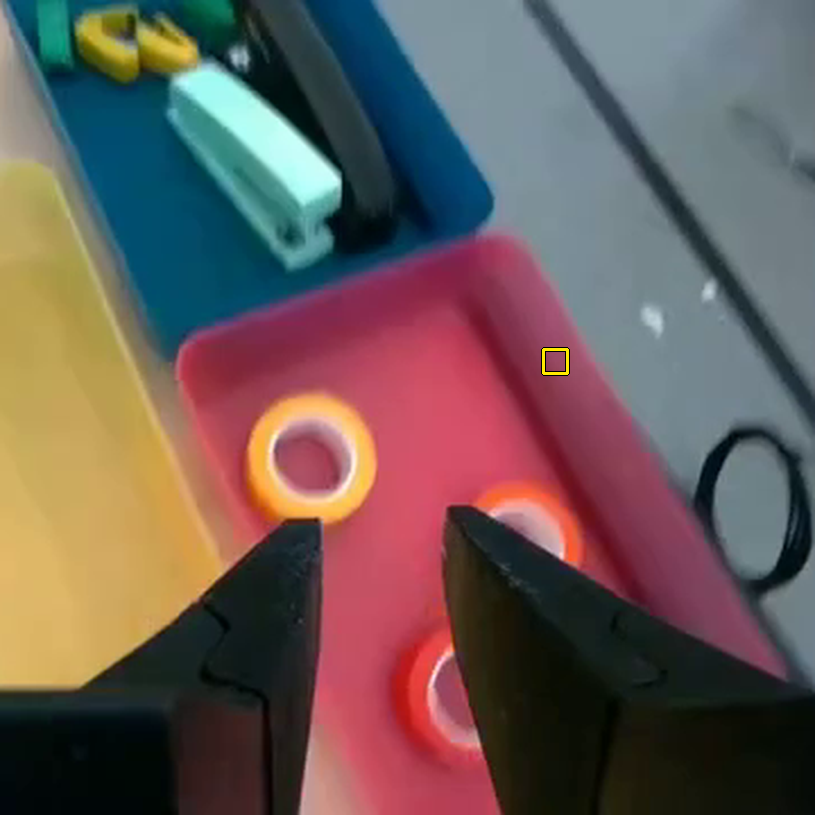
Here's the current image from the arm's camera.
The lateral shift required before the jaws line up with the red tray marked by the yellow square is 4.5 inches right.
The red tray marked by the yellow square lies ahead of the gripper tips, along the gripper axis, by 10.2 inches.
